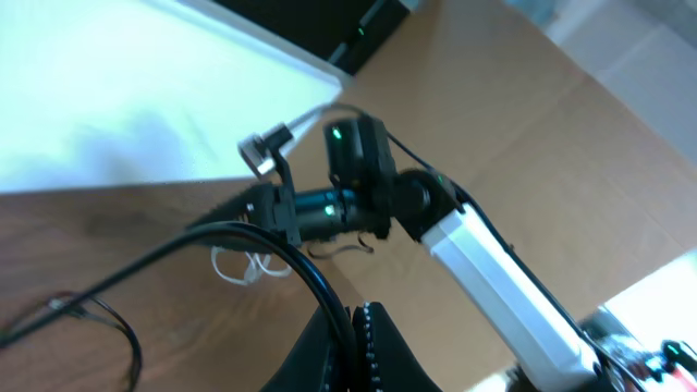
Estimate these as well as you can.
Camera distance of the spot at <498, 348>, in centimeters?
About 87.3 cm
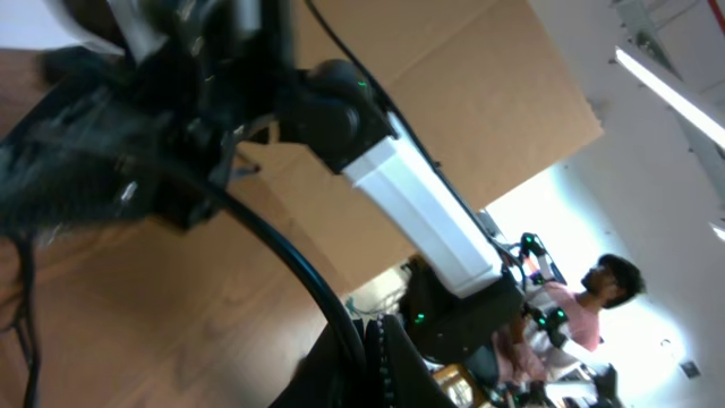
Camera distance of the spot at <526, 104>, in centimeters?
About 87.3 cm
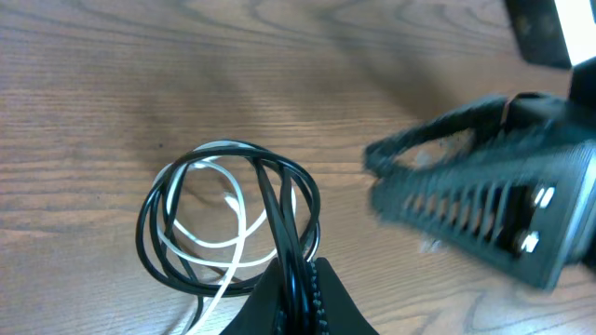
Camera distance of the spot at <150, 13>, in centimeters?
About 34.2 cm
